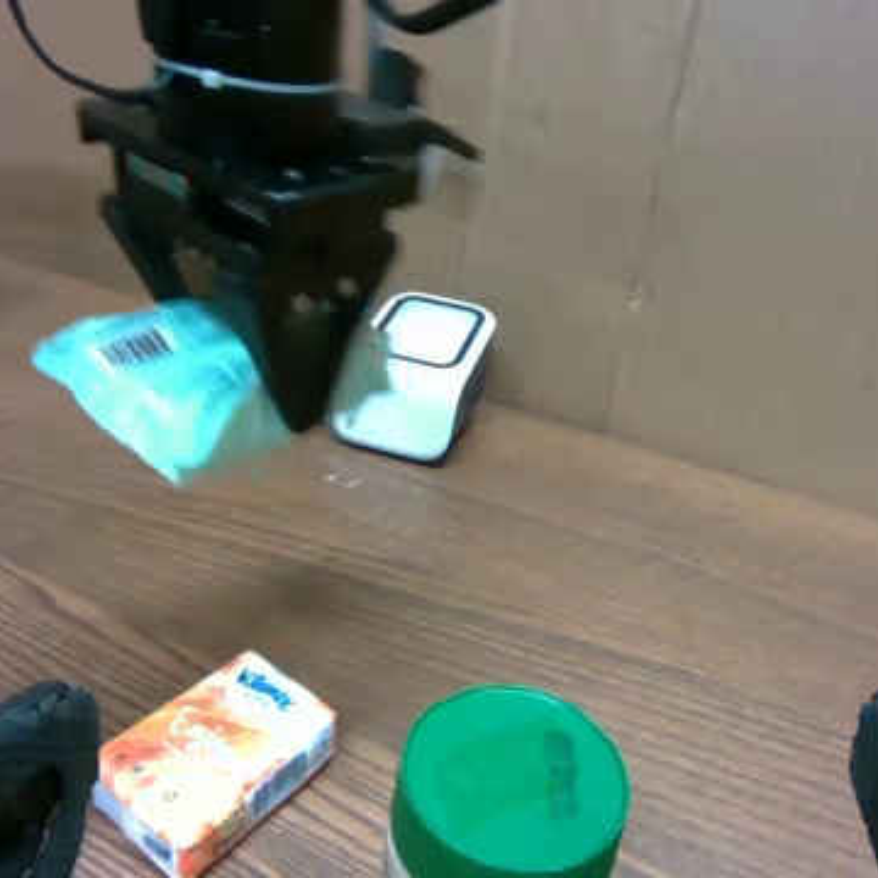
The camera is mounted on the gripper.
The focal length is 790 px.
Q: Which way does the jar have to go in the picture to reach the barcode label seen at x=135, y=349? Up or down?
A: up
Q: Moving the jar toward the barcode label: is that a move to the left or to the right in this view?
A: left
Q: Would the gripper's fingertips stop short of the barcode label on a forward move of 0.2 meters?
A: no
